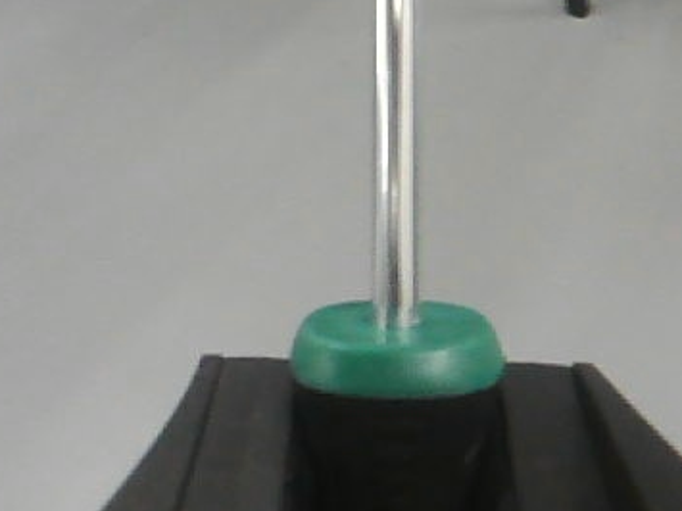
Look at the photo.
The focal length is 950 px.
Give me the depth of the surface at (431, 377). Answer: approximately 0.11 m
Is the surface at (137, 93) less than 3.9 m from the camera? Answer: yes
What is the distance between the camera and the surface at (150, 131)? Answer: approximately 1.84 m
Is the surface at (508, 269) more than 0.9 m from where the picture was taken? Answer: yes
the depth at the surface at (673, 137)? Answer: approximately 1.67 m
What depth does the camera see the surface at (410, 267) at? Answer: approximately 0.12 m
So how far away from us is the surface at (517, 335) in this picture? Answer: approximately 1.43 m
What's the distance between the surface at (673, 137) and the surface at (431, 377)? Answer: approximately 1.69 m
